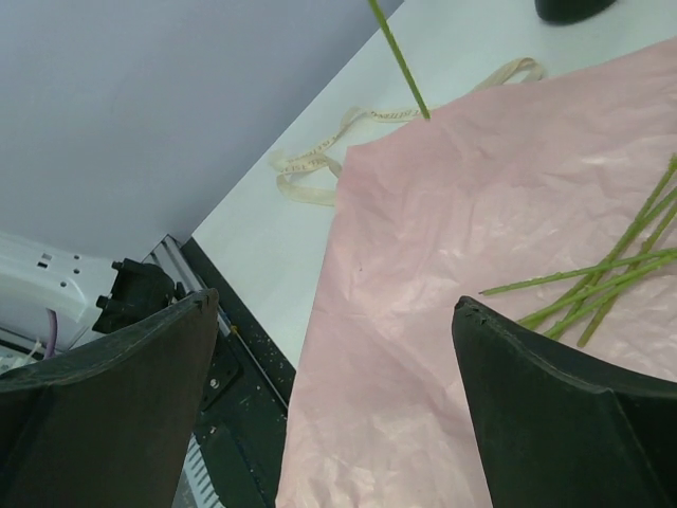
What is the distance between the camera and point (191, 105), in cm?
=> About 71.7cm from the camera.
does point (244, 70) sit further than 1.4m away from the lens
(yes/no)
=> No.
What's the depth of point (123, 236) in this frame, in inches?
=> 29.5in or so.
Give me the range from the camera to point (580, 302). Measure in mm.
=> Depth: 321mm.
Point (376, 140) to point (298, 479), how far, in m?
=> Roughly 0.421m.
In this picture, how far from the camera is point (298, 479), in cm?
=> About 33.8cm.
